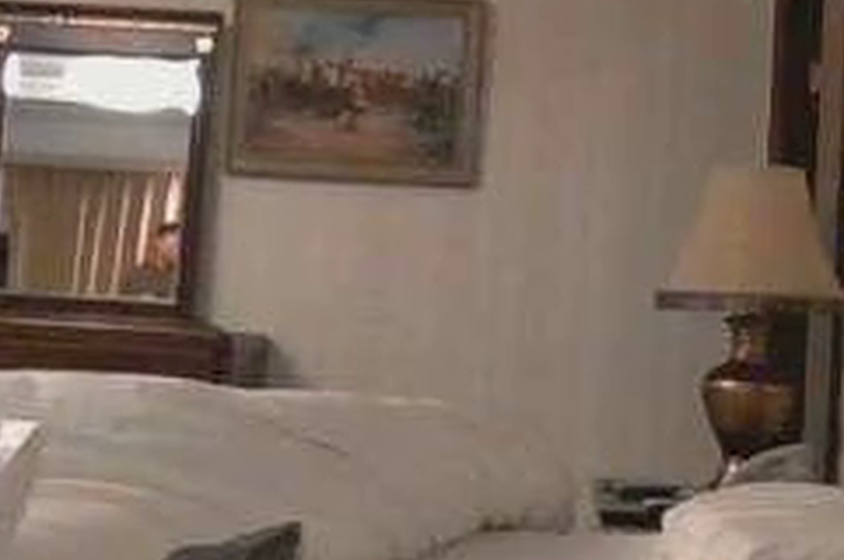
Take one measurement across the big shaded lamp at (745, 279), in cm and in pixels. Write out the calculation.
Physical size ≈ 54.5 cm
Edge pixels: (710, 177), (795, 426)
Size in pixels = √((795 - 710)² + (426 - 177)²) = 263 px
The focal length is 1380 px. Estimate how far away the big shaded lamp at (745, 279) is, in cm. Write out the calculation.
Distance = focal length × physical size / size in pixels = 1380 × 54.5 / 263 = 286.0 cm
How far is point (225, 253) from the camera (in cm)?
408.7
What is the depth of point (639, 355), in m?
4.070
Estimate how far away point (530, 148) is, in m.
4.119
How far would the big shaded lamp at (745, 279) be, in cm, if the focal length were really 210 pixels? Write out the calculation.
Distance = focal length × physical size / size in pixels = 210 × 54.5 / 263 = 43.5 cm
